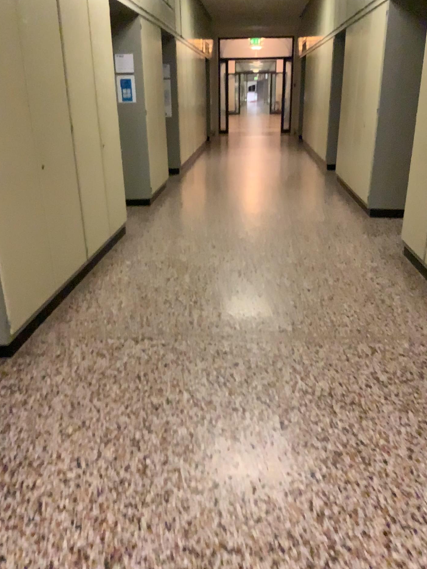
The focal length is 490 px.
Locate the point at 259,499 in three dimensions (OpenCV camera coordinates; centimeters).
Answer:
(17, 79, 180)

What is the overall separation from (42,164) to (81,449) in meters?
1.75

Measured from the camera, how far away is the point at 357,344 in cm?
286

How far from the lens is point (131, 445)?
6.82ft

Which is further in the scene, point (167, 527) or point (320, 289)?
point (320, 289)

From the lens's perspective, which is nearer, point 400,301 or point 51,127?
point 51,127

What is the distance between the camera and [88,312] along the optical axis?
3320mm

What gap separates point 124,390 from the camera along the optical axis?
2.46 metres

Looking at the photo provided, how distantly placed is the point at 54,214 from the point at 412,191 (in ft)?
8.90

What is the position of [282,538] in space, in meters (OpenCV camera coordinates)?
(0.23, 0.84, 1.64)

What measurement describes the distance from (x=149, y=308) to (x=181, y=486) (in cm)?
168

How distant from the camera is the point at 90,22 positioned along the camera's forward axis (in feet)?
12.2

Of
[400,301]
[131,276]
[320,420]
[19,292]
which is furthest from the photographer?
[131,276]

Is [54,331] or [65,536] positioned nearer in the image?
[65,536]

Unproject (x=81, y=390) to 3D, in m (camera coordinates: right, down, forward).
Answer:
(-0.66, 0.53, 2.46)

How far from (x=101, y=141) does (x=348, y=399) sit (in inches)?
117

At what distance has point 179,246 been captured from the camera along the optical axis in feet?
15.4

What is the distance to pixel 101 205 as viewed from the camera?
4157mm

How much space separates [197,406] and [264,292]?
1486mm

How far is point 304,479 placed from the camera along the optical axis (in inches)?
74.1

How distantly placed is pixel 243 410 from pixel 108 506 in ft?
2.49

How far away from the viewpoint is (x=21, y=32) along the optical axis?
2674 millimetres

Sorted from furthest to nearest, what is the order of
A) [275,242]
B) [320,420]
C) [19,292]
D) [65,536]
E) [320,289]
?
[275,242] → [320,289] → [19,292] → [320,420] → [65,536]
